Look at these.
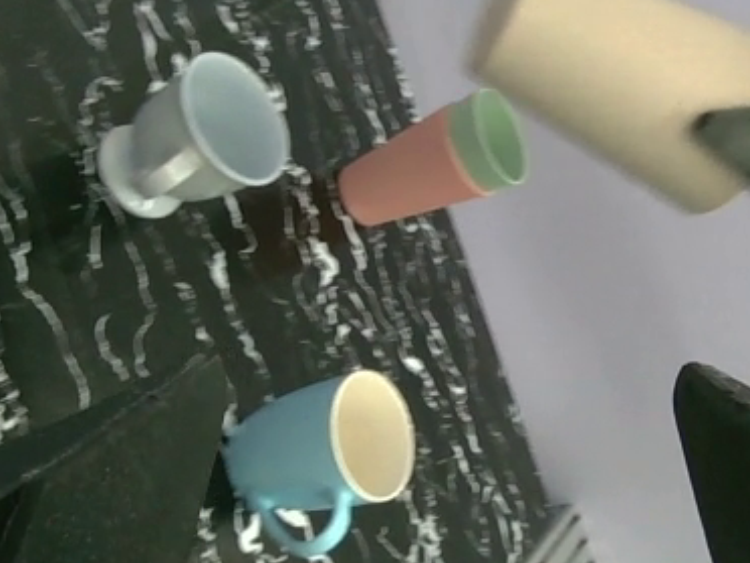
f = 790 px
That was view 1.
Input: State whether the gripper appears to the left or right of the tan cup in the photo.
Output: left
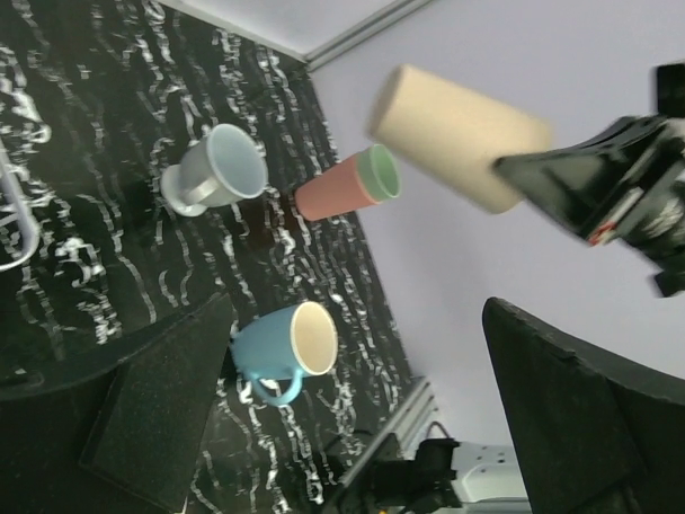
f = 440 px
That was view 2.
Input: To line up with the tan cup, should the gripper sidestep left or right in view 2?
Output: right
